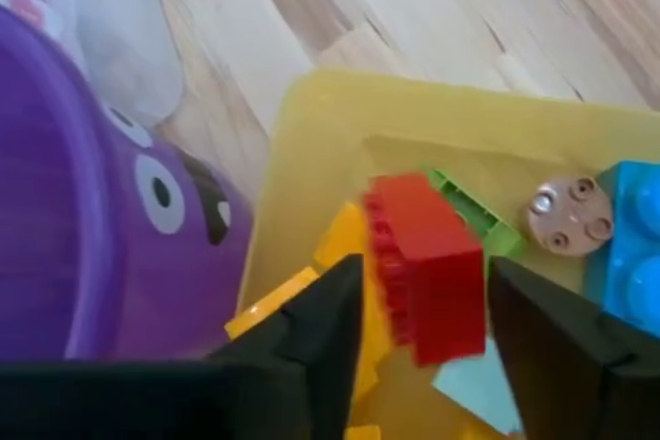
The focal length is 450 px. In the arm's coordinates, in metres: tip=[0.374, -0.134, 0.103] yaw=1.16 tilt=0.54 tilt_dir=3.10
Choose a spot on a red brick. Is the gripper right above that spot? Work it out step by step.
Red brick: at (425, 266)
Where the gripper would land: (429, 273)
Gap right in the picture ≈ 0.002 m
Gap up in the picture ≈ 0.002 m
Picture right, in the arm's axes = (cos(yaw), sin(yaw)) = (cos(1.16), sin(1.16)) = (0.399, 0.917)
Picture up, in the arm's axes = (-sin(yaw), cos(yaw)) = (-0.917, 0.399)
Move = gap right × picture right + gap up × picture up = 0.002 × (0.399, 0.917) + 0.002 × (-0.917, 0.399) = (-0.001, 0.003) m
Goal = tip + move = (0.374, -0.134) + (-0.001, 0.003) = (0.373, -0.131) m
Distance to move = √((-0.001)² + 0.003²) = 0.003 m
Lined up (within 0.02 m)? 0.003 < 0.02, so yes
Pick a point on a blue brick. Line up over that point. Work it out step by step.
Blue brick: at (655, 250)
Where the gripper would land: (429, 273)
Gap right in the picture ≈ 0.073 m
Gap up in the picture ≈ 0.007 m
Picture right, in the arm's axes = (cos(yaw), sin(yaw)) = (cos(1.16), sin(1.16)) = (0.399, 0.917)
Picture up, in the arm's axes = (-sin(yaw), cos(yaw)) = (-0.917, 0.399)
Move = gap right × picture right + gap up × picture up = 0.073 × (0.399, 0.917) + 0.007 × (-0.917, 0.399) = (0.023, 0.070) m
Goal = tip + move = (0.374, -0.134) + (0.023, 0.070) = (0.397, -0.064) m
Distance to move = √(0.023² + 0.070²) = 0.074 m
Lined up before moving (within 0.02 m)? 0.074 ≥ 0.02, so no
